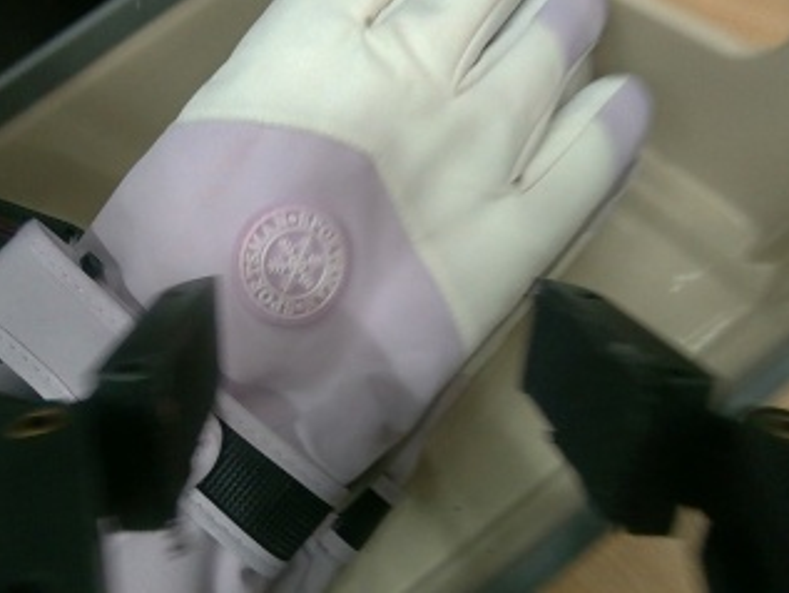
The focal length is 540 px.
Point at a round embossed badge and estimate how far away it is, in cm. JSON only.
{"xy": [292, 262], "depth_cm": 13.2}
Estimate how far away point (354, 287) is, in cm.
13.3
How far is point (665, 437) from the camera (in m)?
0.067
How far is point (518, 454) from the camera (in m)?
0.171
